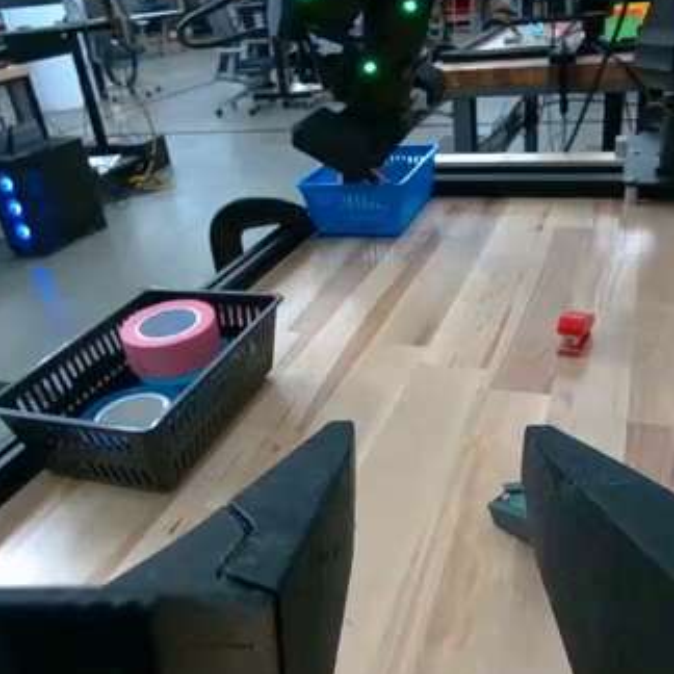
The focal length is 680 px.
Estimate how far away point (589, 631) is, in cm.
8.0
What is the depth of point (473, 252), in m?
0.616
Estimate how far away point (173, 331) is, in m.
0.417
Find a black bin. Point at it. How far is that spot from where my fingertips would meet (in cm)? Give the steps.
Where the fingertips would meet: pixel (444, 467), depth ≈ 11.0 cm
Black bin: pixel (142, 458), depth ≈ 35.0 cm
Forward = object depth - fingertip depth = 35.0 - 11.0 = 24.0 cm
Right of the fingertips ≈ -13.5 cm
Down from the fingertips ≈ 3.8 cm
Distance = √(forward² + right² + down²) = √(24.0² + (-13.5)² + 3.8²) = 27.8 cm
